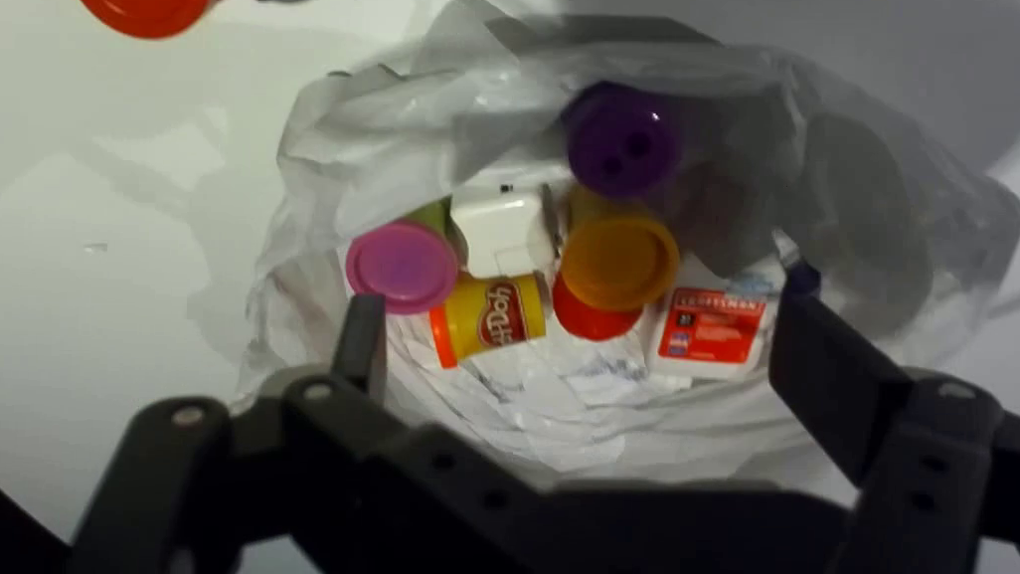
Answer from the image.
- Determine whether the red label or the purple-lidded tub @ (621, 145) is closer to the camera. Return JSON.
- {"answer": "purple-lidded tub"}
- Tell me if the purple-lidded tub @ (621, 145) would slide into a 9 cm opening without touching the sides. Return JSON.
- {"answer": true}
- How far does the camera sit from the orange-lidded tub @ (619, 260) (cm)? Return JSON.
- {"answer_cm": 32.3}
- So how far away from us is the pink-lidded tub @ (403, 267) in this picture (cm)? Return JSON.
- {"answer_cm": 33.0}
